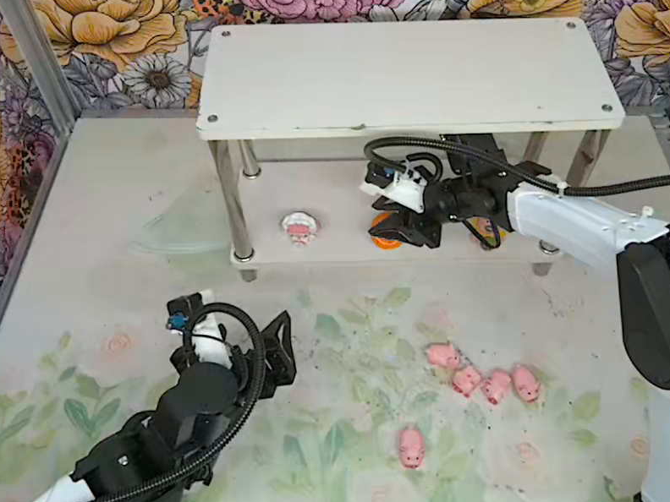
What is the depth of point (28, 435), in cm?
85.1
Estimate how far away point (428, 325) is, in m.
0.956
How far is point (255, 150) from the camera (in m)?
1.022
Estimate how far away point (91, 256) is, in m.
1.017
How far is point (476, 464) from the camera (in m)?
0.833
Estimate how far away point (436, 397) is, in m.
0.882
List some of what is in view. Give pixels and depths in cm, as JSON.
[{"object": "white hooded pink doll toy", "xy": [299, 227], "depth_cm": 92.2}, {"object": "pink pig toy", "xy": [522, 379], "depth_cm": 88.3}, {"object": "pink pig toy front", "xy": [411, 445], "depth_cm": 82.6}, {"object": "pink pig toy", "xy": [444, 355], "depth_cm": 90.0}, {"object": "pink pig toy left pair", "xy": [464, 380], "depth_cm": 87.4}, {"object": "pink pig toy", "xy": [496, 385], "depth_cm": 87.0}]
